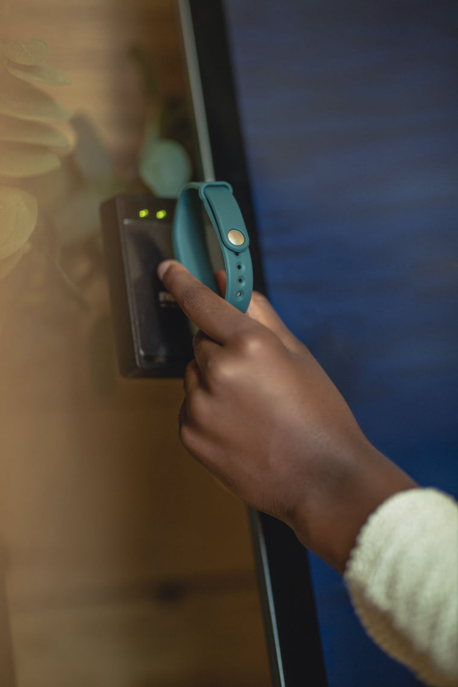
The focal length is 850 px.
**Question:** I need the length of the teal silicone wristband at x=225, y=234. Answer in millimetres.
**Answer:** 70 mm

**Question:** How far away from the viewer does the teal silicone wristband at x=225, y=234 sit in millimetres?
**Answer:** 422 mm

